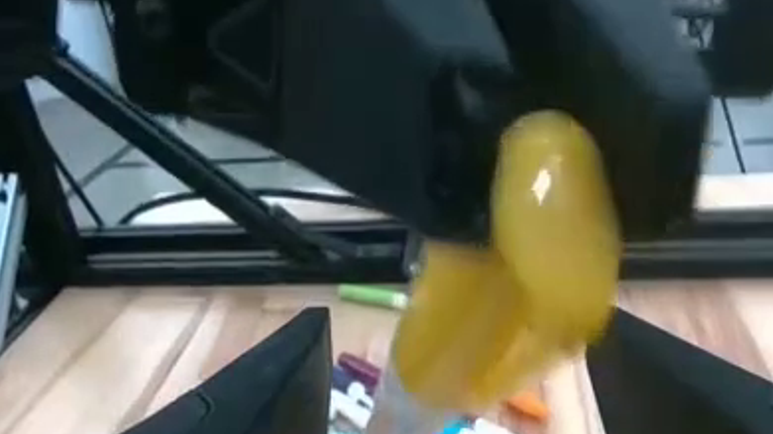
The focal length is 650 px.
jaws-to-yellow marker at (x=542, y=244) translation: right: 0.0 cm, then up: 3.7 cm, then back: 5.2 cm
